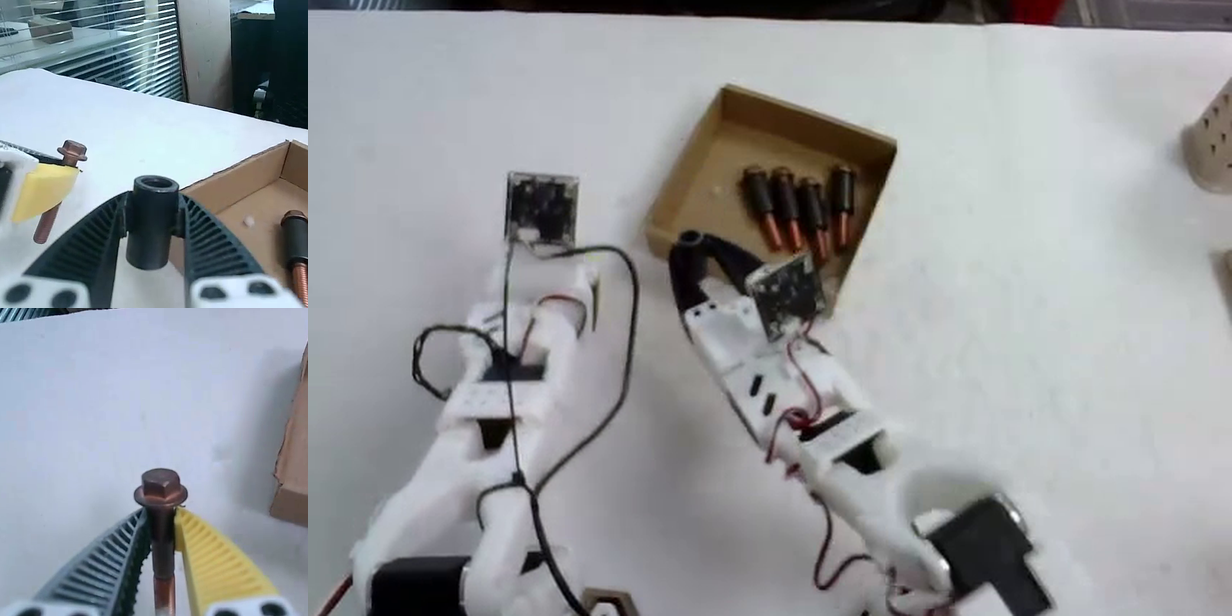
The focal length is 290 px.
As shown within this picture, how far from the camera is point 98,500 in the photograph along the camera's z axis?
0.231 metres

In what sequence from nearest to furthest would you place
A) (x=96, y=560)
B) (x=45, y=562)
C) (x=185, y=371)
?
(x=96, y=560) → (x=45, y=562) → (x=185, y=371)

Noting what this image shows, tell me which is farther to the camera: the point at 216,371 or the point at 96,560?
the point at 216,371

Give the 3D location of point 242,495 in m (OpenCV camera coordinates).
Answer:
(0.064, 0.024, 0.205)

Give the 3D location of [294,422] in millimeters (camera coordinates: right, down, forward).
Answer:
(112, -31, 226)

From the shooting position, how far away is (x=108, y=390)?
0.303m

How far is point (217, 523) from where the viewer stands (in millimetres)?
198

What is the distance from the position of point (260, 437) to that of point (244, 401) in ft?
0.138

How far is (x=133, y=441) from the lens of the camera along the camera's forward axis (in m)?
0.256

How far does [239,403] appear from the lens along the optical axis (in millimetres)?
254

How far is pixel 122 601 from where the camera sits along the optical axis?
88 millimetres

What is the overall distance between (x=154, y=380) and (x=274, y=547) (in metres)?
0.194

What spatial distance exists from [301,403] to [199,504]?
122 millimetres

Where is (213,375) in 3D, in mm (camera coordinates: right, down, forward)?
(58, -84, 280)

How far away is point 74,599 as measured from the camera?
0.282 feet

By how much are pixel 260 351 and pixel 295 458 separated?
130 millimetres

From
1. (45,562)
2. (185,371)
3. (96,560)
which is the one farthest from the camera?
(185,371)

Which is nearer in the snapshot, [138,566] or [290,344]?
[138,566]

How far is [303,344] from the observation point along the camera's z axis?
27.6cm

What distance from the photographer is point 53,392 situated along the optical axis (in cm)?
32.2

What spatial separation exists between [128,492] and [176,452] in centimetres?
5.1

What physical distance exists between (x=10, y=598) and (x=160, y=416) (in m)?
0.181
